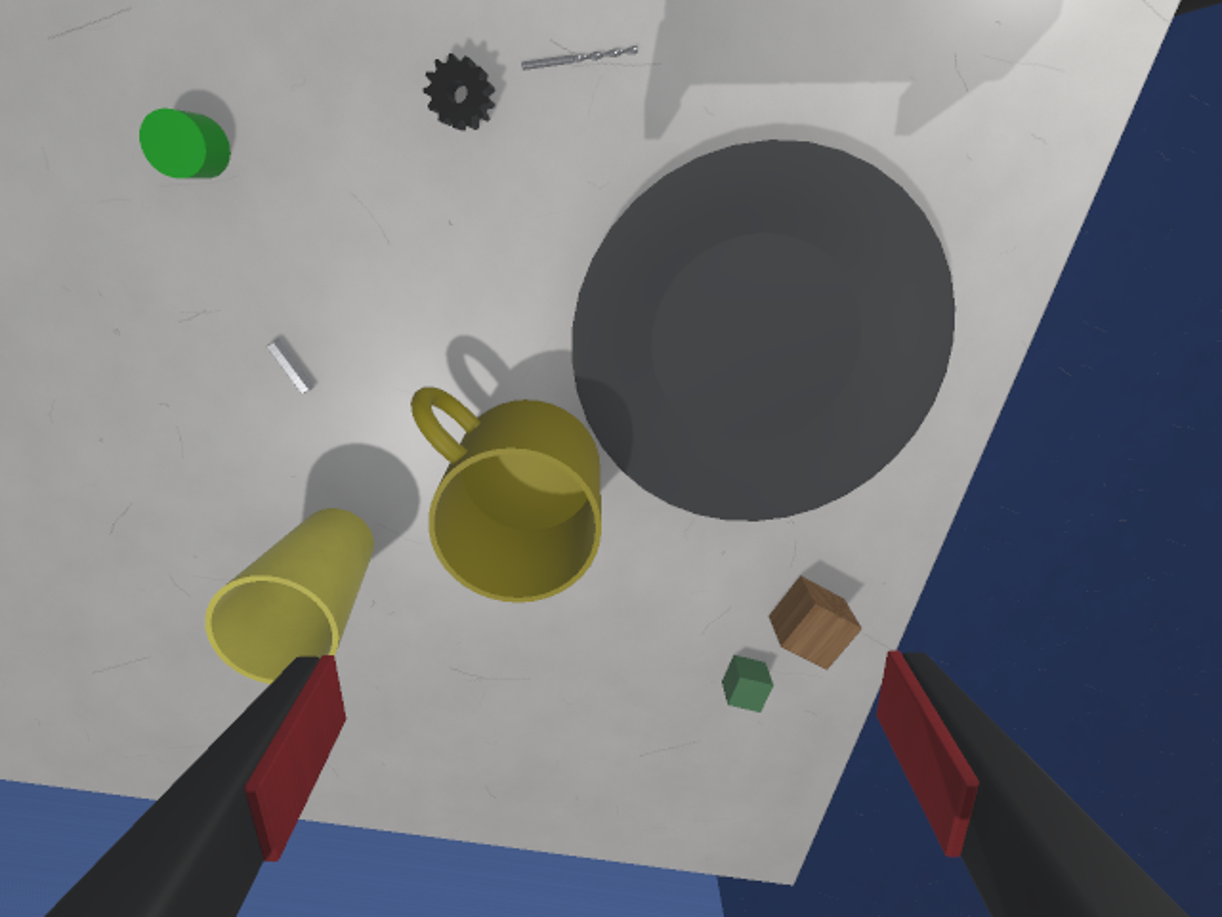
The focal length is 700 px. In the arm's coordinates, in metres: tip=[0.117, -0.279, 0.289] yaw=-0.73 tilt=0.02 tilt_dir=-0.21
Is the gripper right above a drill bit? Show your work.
Drill bit: at (575, 58)
Spot straight below the gripper: (600, 358)
Error right in the picture ≈ -0.010 m
Error up in the picture ≈ 0.146 m
Picture right, in the arm's axes = (cos(yaw), sin(yaw)) = (cos(-0.73), sin(-0.73)) = (0.745, -0.667)
Picture up, in the arm's axes = (-sin(yaw), cos(yaw)) = (0.667, 0.745)
Move = error right * picture right + error up * picture up = -0.010 * (0.745, -0.667) + 0.146 * (0.667, 0.745) = (0.090, 0.115) m
Goal = tip + move = (0.117, -0.279) + (0.090, 0.115) = (0.207, -0.164) m
Distance to move = sqrt(0.090^2 + 0.115^2) = 0.146 m
Lined up (within 0.02 m)? 0.146 >= 0.02, so no
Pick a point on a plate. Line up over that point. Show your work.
Plate: at (762, 331)
Spot straight below the gripper: (600, 358)
Error right in the picture ≈ 0.091 m
Error up in the picture ≈ 0.012 m
Picture right, in the arm's axes = (cos(yaw), sin(yaw)) = (cos(-0.73), sin(-0.73)) = (0.745, -0.667)
Picture up, in the arm's axes = (-sin(yaw), cos(yaw)) = (0.667, 0.745)
Move = error right * picture right + error up * picture up = 0.091 * (0.745, -0.667) + 0.012 * (0.667, 0.745) = (0.076, -0.052) m
Goal = tip + move = (0.117, -0.279) + (0.076, -0.052) = (0.193, -0.331) m
Distance to move = sqrt(0.076^2 + (-0.052)^2) = 0.092 m
Lined up to begin with (within 0.02 m)? 0.092 >= 0.02, so no
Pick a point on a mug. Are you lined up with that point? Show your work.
Mug: at (512, 499)
Spot straight below the gripper: (600, 358)
Error right in the picture ≈ -0.055 m
Error up in the picture ≈ -0.089 m
Picture right, in the arm's axes = (cos(yaw), sin(yaw)) = (cos(-0.73), sin(-0.73)) = (0.745, -0.667)
Picture up, in the arm's axes = (-sin(yaw), cos(yaw)) = (0.667, 0.745)
Move = error right * picture right + error up * picture up = -0.055 * (0.745, -0.667) + (-0.089) * (0.667, 0.745) = (-0.100, -0.030) m
Goal = tip + move = (0.117, -0.279) + (-0.100, -0.030) = (0.017, -0.309) m
Distance to move = sqrt((-0.100)^2 + (-0.030)^2) = 0.104 m
Lined up (within 0.02 m)? 0.104 >= 0.02, so no
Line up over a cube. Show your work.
Cube: at (814, 623)
Spot straight below the gripper: (600, 358)
Error right in the picture ≈ 0.128 m
Error up in the picture ≈ -0.162 m
Picture right, in the arm's axes = (cos(yaw), sin(yaw)) = (cos(-0.73), sin(-0.73)) = (0.745, -0.667)
Picture up, in the arm's axes = (-sin(yaw), cos(yaw)) = (0.667, 0.745)
Move = error right * picture right + error up * picture up = 0.128 * (0.745, -0.667) + (-0.162) * (0.667, 0.745) = (-0.013, -0.206) m
Goal = tip + move = (0.117, -0.279) + (-0.013, -0.206) = (0.104, -0.485) m
Distance to move = sqrt((-0.013)^2 + (-0.206)^2) = 0.206 m
Lined up to begin with (within 0.02 m)? 0.206 >= 0.02, so no
